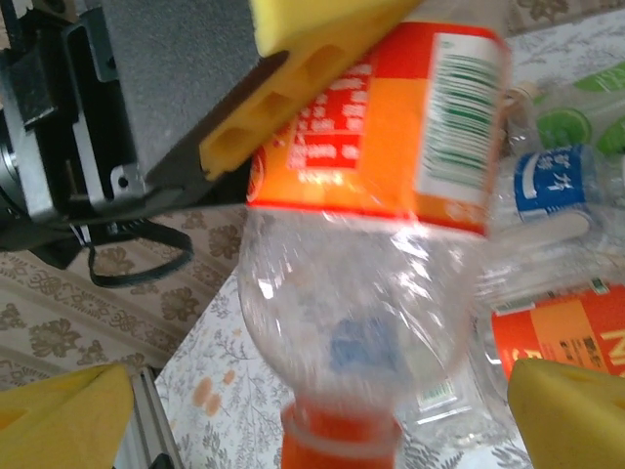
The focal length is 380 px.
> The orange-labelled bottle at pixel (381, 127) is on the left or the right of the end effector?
right
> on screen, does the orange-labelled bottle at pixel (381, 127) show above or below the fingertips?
Above
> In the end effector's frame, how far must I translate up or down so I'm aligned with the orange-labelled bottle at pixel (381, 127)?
Up by 59 mm
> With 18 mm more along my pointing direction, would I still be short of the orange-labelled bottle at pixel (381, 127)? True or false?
False
